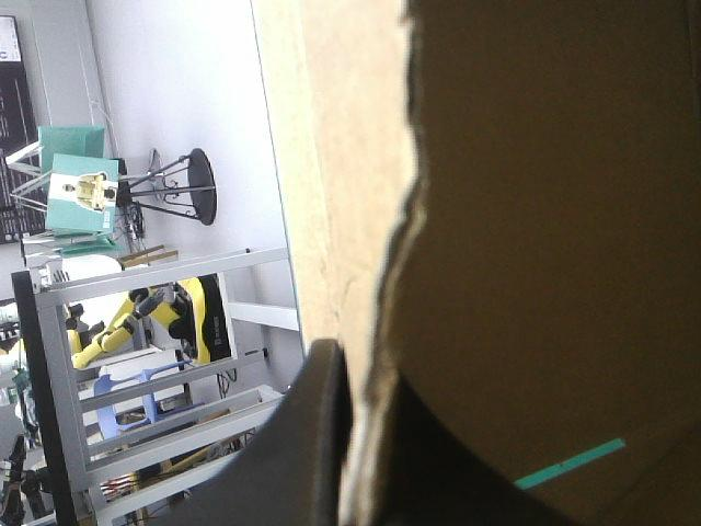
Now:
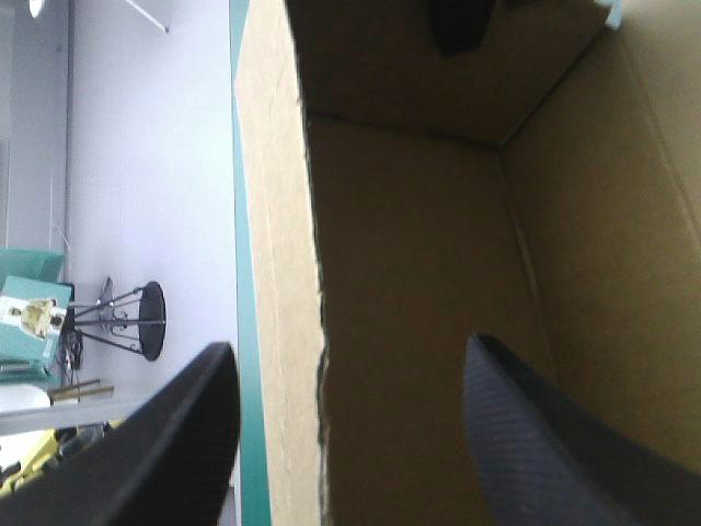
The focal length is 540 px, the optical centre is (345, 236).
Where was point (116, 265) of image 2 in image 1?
[161, 137]
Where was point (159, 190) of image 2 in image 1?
[186, 49]
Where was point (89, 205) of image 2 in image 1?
[121, 75]
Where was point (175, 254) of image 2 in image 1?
[214, 118]
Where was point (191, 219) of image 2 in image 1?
[223, 78]
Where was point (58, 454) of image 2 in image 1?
[135, 312]
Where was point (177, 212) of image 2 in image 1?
[209, 71]
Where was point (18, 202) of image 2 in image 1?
[51, 78]
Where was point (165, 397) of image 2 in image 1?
on the gripper
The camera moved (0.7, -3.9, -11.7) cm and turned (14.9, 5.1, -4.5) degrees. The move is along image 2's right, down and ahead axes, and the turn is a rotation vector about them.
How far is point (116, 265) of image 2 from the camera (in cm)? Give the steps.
Match in image 1: (161, 137)
Lens distortion: small
Without the rotation = (161, 137) rotated by (-14.9, -5.1, 4.5) degrees = (112, 261)
Disparity in x = 112 - 116 = -4 px, too small to triangulate
Depth by eye: about 376.1 cm
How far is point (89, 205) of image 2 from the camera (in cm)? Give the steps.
Match in image 1: (121, 75)
Lens distortion: small
Without the rotation = (121, 75) rotated by (-14.9, -5.1, 4.5) degrees = (82, 198)
Disparity in x = 82 - 89 = -7 px, too small to triangulate
Depth by eye: about 435.4 cm
